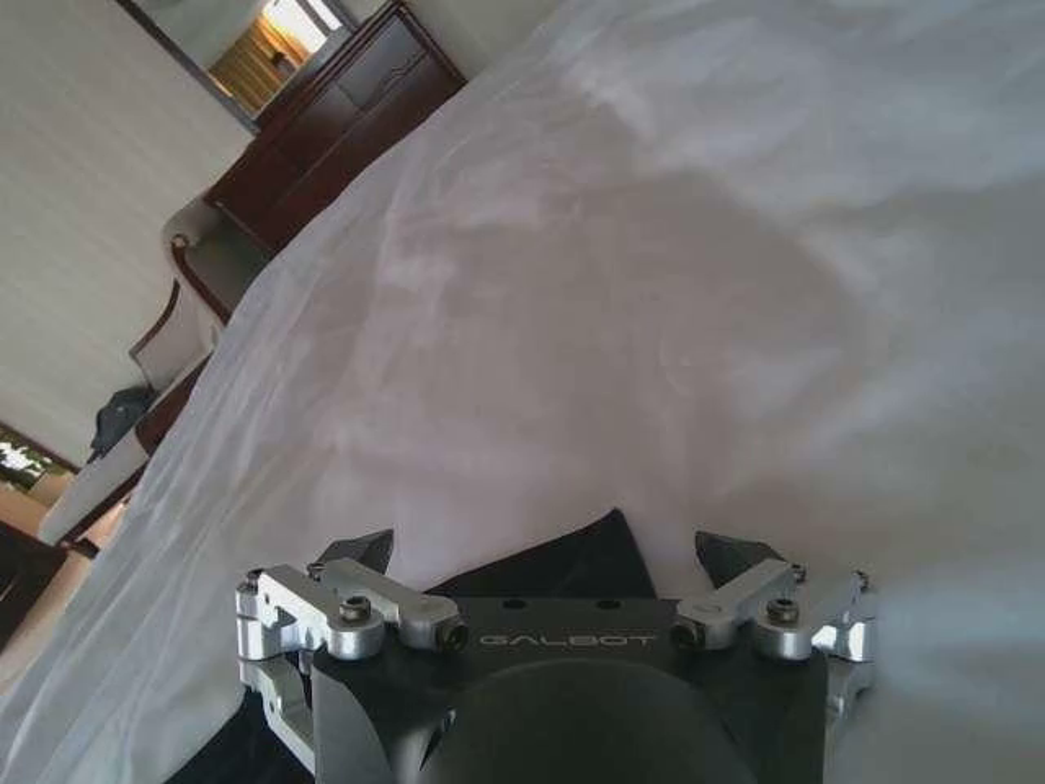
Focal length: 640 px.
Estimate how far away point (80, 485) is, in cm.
322.0
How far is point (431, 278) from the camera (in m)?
0.505
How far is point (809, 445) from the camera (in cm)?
18.9
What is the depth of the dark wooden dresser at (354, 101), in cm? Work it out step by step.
Physical size ≈ 113.2 cm
Opposite edges: (227, 216), (427, 36)
Apparent size = sqrt((427 - 227)^2 + (216 - 36)^2) = 269 px
Distance = focal length * physical size / apparent size = 640 * 113.2 / 269 = 269.3 cm
